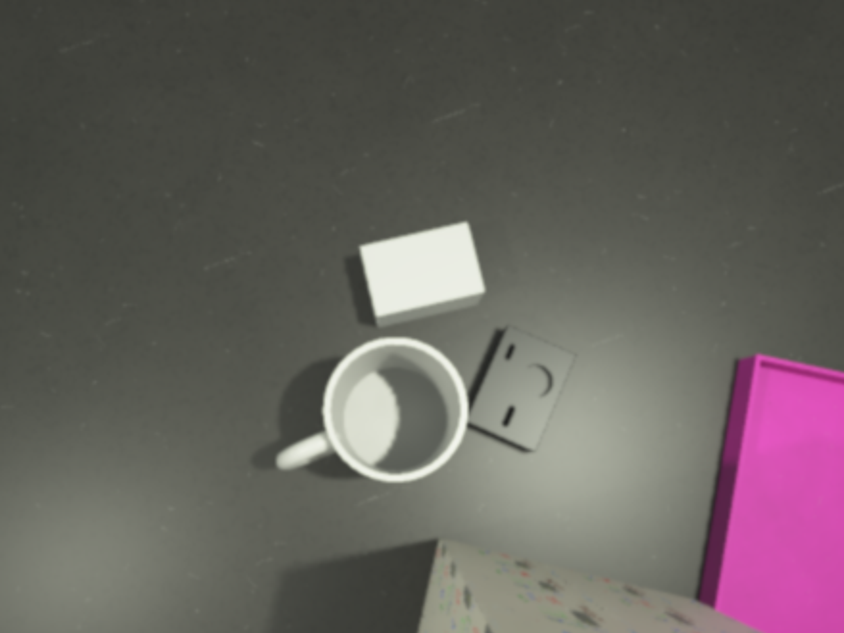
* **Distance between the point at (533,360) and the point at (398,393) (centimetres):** 8.9
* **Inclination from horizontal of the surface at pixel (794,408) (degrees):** 0
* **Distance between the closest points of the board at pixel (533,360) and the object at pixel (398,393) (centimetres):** 0.8
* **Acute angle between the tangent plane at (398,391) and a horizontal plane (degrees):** 0
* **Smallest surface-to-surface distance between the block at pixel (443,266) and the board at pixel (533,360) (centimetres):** 2.4
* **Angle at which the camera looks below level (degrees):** 78
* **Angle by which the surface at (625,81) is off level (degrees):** 0
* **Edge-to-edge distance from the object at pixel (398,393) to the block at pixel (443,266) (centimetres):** 2.6
